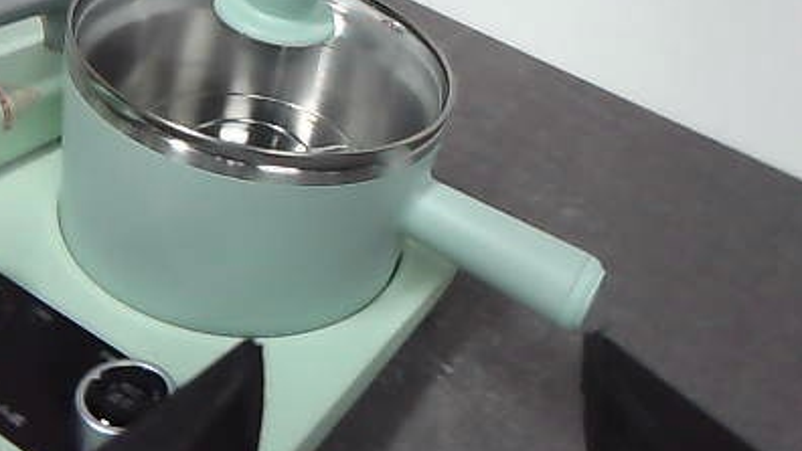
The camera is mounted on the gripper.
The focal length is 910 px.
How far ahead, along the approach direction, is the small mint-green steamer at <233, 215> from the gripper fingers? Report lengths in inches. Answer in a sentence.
Ignoring sideways offset, the small mint-green steamer at <233, 215> is ahead of the fingertips along the gripper's pointing direction by 7.6 in.
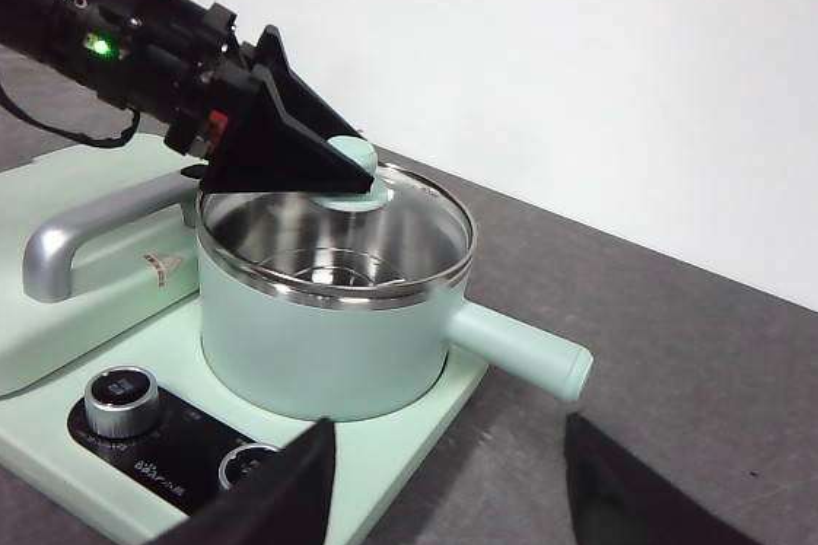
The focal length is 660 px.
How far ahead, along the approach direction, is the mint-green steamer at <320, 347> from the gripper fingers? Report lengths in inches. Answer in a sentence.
Ignoring sideways offset, the mint-green steamer at <320, 347> is ahead of the fingertips along the gripper's pointing direction by 7.6 in.
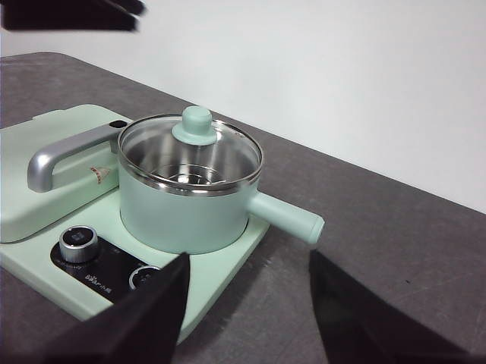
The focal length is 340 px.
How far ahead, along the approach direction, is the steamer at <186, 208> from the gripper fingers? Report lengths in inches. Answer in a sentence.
Ignoring sideways offset, the steamer at <186, 208> is ahead of the fingertips along the gripper's pointing direction by 7.6 in.
